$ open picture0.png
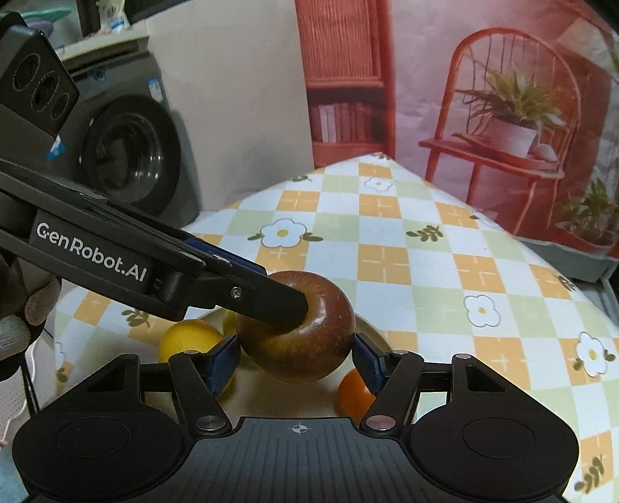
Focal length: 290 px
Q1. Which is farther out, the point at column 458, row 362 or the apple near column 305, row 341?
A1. The apple near column 305, row 341 is further.

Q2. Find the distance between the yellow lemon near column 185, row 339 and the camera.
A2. Roughly 18.4 centimeters.

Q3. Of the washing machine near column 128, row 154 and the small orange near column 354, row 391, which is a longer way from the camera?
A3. The washing machine is deeper.

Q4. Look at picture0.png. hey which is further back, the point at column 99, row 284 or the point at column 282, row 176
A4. The point at column 282, row 176 lies farther out.

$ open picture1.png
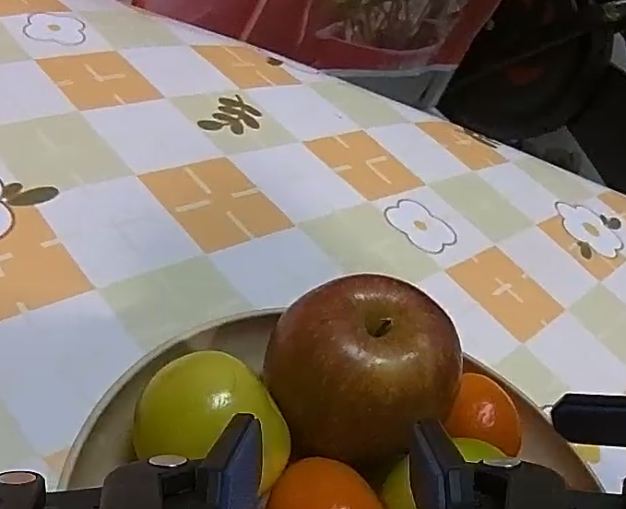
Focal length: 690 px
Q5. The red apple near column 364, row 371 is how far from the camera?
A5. Somewhere near 19.8 centimeters.

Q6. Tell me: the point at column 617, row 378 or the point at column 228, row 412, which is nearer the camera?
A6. The point at column 228, row 412 is nearer.

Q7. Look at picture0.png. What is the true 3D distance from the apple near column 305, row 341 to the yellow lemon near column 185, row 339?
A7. 10.2 centimeters

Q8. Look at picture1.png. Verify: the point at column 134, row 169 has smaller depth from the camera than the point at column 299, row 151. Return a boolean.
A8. true

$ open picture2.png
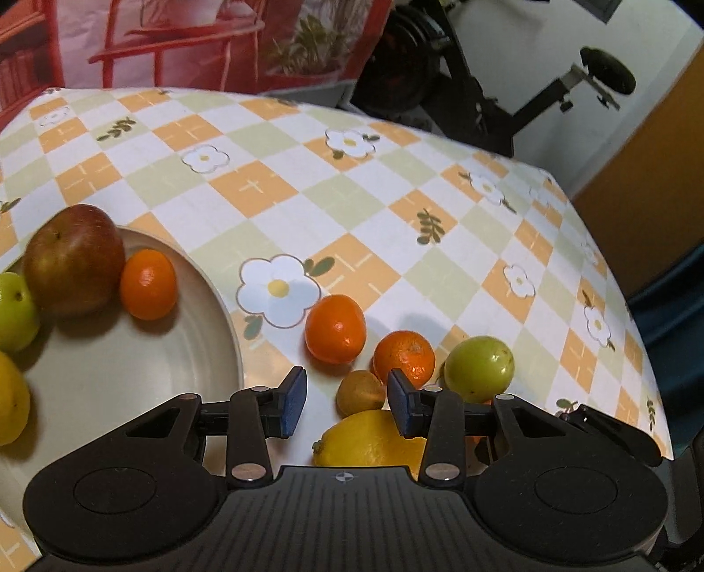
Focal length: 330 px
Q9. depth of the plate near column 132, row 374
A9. Around 15.5 centimeters.

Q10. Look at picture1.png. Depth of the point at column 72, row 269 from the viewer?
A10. Around 25.8 centimeters.

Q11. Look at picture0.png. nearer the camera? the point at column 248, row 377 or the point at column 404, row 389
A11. The point at column 404, row 389 is closest.

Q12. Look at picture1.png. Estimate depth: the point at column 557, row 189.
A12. Roughly 47.7 centimeters from the viewpoint.

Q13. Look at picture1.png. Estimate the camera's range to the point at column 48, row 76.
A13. That's 34.6 centimeters.

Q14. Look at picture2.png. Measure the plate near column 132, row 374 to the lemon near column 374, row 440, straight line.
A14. Around 13.6 centimeters.

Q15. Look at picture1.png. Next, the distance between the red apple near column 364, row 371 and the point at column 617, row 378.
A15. They're about 20.5 centimeters apart.

